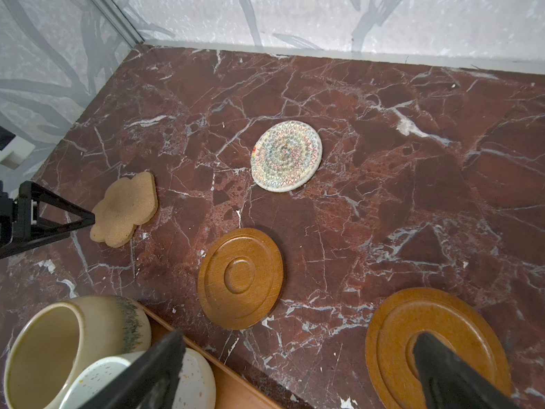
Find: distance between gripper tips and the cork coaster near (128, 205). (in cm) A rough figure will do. approx 39 cm
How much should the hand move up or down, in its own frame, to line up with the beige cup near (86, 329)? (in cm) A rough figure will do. The gripper's vertical error to the beige cup near (86, 329), expressed in its own frame, is 10 cm down.
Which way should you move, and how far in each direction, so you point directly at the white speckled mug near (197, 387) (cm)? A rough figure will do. 9 cm left and 14 cm down, then it's aligned.
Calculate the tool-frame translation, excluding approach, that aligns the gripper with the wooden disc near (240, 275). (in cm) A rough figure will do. In the end effector's frame, pointing the fingers straight at the wooden disc near (240, 275) calls for a shift of 6 cm left and 11 cm down.
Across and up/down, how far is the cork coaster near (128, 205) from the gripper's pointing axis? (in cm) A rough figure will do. To center the cork coaster near (128, 205) on the tool axis, the gripper moves 26 cm left and 7 cm down.
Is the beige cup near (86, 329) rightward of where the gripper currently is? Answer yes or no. no
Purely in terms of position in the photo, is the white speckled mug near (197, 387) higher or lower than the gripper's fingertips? In the photo, the white speckled mug near (197, 387) appears lower than the gripper's fingertips.
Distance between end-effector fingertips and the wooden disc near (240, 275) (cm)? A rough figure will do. Estimated at 20 cm.
